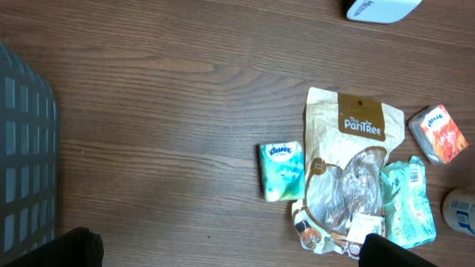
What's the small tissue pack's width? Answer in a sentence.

That'd be about 55 millimetres.

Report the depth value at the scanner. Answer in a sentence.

I'd estimate 373 millimetres.

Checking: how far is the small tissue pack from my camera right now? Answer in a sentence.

That's 359 millimetres.

